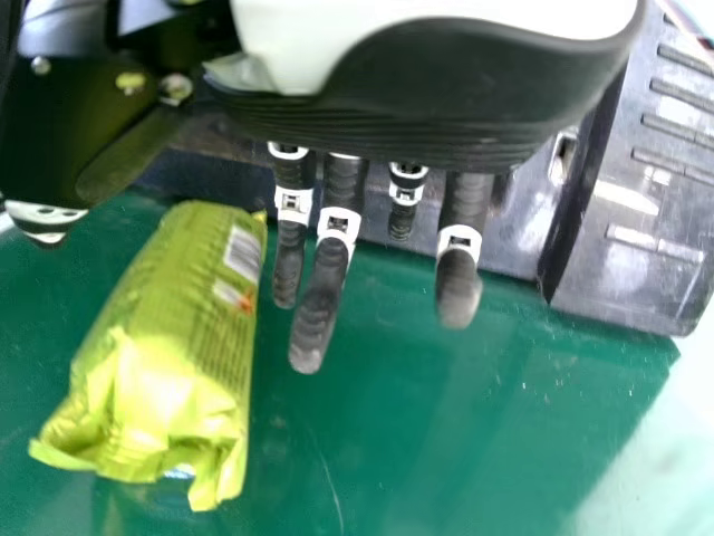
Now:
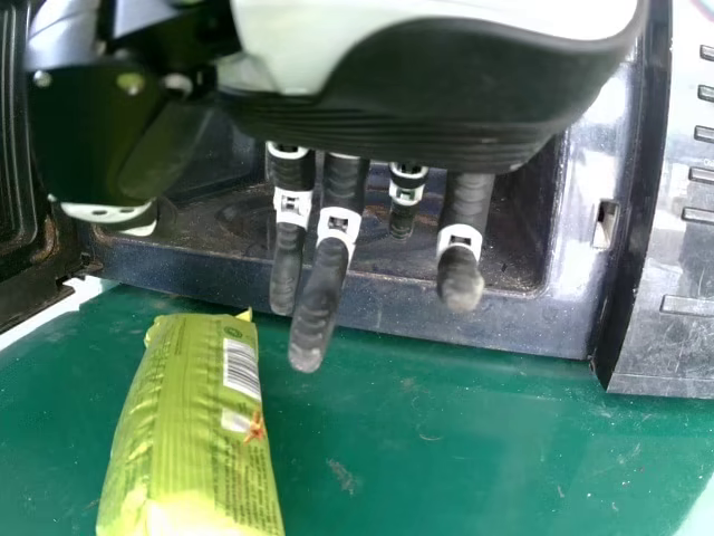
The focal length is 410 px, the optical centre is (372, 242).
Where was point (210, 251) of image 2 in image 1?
[203, 151]
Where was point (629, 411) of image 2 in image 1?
[570, 330]
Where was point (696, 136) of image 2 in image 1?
[651, 87]
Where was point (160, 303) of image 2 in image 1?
[149, 199]
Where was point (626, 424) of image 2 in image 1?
[566, 340]
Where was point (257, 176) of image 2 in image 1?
hidden
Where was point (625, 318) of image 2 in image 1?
[572, 241]
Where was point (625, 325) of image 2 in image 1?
[571, 247]
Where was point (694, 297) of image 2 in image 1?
[637, 229]
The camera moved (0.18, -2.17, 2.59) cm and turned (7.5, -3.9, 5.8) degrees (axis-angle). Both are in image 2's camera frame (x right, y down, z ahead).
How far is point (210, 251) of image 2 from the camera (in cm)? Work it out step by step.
Match in image 1: (203, 151)
Lens distortion: too large to triangulate
Depth by eye ≈ 24.3 cm
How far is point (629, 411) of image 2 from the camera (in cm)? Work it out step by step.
Match in image 1: (570, 330)
Lens distortion: too large to triangulate
Depth by eye ≈ 17.5 cm
